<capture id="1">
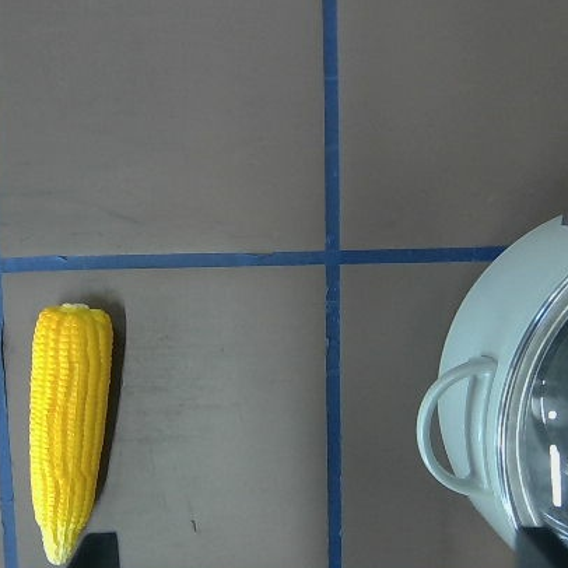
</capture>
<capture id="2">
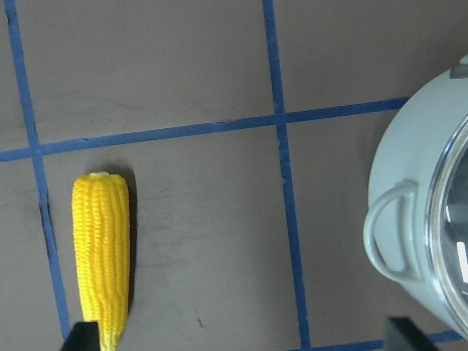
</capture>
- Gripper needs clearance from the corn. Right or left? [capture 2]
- right
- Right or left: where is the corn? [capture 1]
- left
